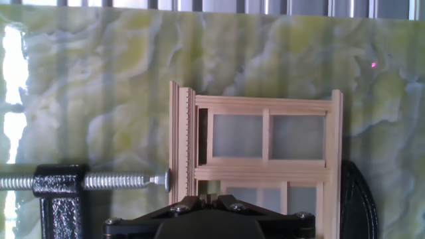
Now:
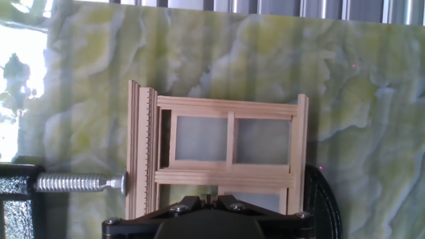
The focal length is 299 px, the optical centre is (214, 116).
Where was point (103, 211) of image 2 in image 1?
[144, 208]
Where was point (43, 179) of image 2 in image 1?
[90, 177]
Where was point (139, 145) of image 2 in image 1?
[180, 143]
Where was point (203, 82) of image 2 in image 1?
[237, 81]
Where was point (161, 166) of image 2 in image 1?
[200, 163]
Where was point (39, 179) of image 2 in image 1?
[86, 178]
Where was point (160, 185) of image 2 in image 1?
[199, 181]
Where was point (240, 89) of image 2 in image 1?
[273, 87]
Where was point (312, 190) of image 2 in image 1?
[349, 184]
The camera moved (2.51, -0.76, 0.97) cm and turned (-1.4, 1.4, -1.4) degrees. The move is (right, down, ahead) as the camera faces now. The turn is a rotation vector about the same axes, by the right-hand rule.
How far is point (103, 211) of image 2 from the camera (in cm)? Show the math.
Match in image 1: (144, 208)
Lens distortion: small
Without the rotation = (144, 208) rotated by (1.4, -1.4, 1.4) degrees = (135, 199)
Parallax in x = 135 - 103 = 32 px
Pixels from centre = 135 - 214 = -79 px
Depth = (focal length * move right - pixels from centre * move ahead) / parallax = (299 * 2.51 - (-79) * 0.97) / 32 = (750.49 - (-76.63)) / 32 = 827.12 / 32 = 25.8 cm
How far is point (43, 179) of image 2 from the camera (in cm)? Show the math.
Match in image 1: (90, 177)
Lens distortion: small
Without the rotation = (90, 177) rotated by (1.4, -1.4, 1.4) degrees = (81, 167)
Parallax in x = 81 - 43 = 38 px
Pixels from centre = 81 - 214 = -133 px
Depth = (focal length * move right - pixels from centre * move ahead) / parallax = (299 * 2.51 - (-133) * 0.97) / 38 = (750.49 - (-129.01)) / 38 = 879.5 / 38 = 23.1 cm
